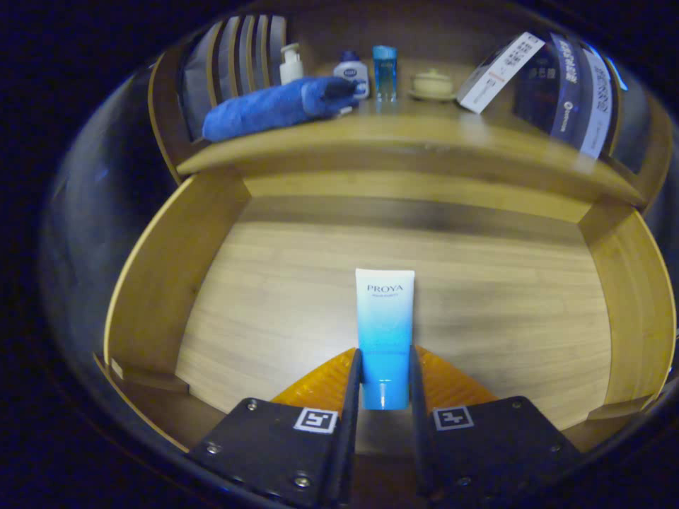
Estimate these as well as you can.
> Any idea how far the white-to-blue tube at (385, 318) is from the rolled blue towel at (276, 106)? Report lengths in centimetres.
23.6 cm
> What's the distance to the spot at (268, 160) from the camera position? Report lengths in centimetres.
25.7 cm
> What depth does the camera see the rolled blue towel at (276, 106) at? Report lengths in centimetres.
17.4 cm
